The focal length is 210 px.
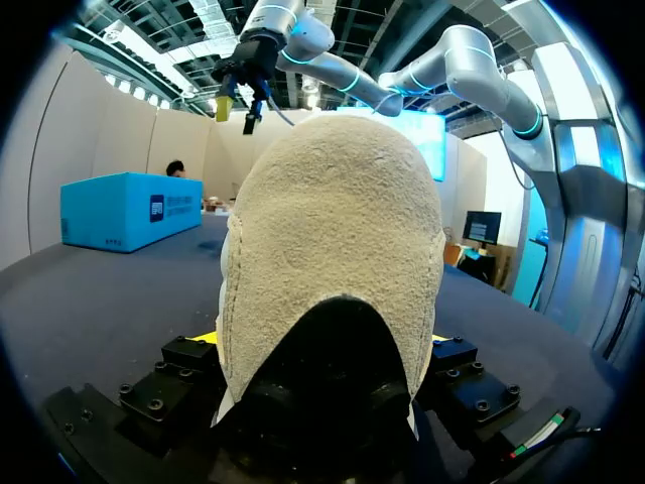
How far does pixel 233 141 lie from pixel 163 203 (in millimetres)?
2240

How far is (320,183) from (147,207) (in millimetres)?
423

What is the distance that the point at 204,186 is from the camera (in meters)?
2.236

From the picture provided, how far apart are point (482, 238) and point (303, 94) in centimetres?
475.9

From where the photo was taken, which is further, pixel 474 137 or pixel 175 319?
pixel 474 137

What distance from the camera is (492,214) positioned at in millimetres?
1760

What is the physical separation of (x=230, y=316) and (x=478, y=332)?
22.2 cm

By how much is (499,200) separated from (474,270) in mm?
1168

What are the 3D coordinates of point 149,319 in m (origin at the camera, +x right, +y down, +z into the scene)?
(-0.145, 0.061, 0.129)

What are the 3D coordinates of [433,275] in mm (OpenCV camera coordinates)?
(33, 9, 57)

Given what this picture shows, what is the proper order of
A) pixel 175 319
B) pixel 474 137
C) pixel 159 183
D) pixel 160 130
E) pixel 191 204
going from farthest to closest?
pixel 474 137, pixel 160 130, pixel 191 204, pixel 159 183, pixel 175 319

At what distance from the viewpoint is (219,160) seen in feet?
7.202

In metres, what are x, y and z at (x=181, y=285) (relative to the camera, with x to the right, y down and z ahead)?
(-0.157, 0.044, 0.202)

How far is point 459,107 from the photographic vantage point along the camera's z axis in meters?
3.117

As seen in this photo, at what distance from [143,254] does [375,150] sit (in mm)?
385

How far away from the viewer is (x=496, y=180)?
2072mm

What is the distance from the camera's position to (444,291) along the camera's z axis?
0.265m

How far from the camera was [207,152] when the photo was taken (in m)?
2.169

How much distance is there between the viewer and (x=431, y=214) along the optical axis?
0.194ft

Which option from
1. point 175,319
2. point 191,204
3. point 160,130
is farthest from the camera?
point 160,130

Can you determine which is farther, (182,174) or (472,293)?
(182,174)

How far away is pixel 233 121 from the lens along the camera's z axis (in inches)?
83.27

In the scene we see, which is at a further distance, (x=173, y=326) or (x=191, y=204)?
(x=191, y=204)
